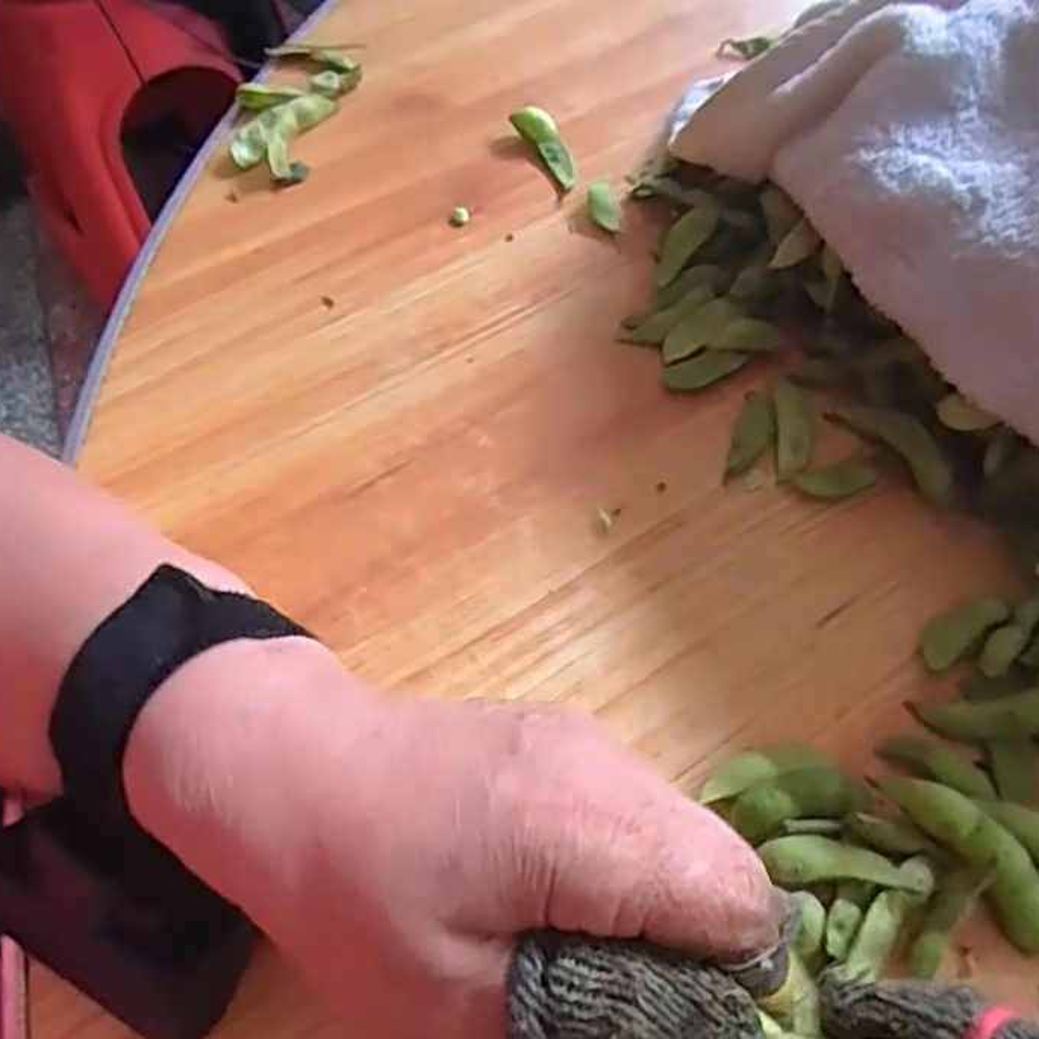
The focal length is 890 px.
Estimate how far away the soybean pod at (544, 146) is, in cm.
38.6
